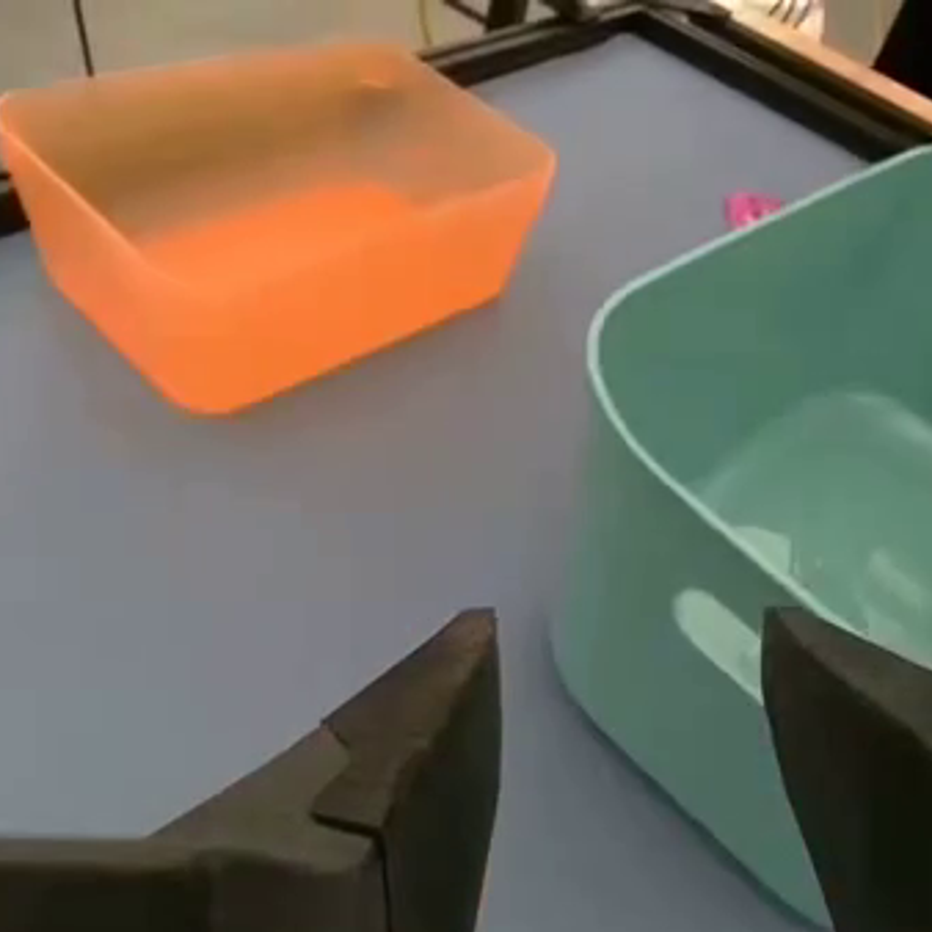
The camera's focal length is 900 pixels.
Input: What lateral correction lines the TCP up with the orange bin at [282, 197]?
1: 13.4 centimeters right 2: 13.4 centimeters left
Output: 2
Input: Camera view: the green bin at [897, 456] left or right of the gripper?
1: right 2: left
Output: 1
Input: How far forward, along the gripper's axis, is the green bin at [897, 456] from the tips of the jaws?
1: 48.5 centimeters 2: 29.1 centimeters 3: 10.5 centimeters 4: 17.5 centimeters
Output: 2
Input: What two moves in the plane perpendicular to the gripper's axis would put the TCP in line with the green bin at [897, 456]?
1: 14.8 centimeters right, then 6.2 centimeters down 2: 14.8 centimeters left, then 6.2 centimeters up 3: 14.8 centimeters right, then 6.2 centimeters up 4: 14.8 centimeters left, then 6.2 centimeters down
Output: 1
